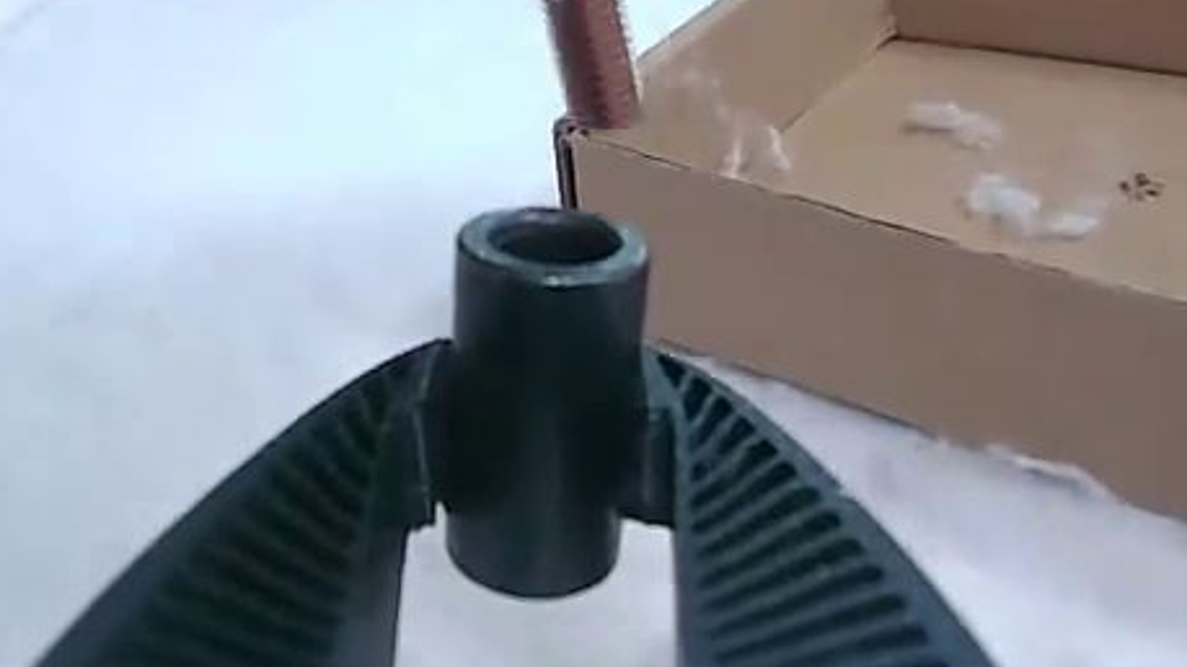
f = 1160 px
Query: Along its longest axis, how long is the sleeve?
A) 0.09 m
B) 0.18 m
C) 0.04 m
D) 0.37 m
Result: C)
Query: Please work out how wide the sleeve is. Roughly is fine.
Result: 0.02 m
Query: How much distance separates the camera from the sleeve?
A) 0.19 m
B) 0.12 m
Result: B)
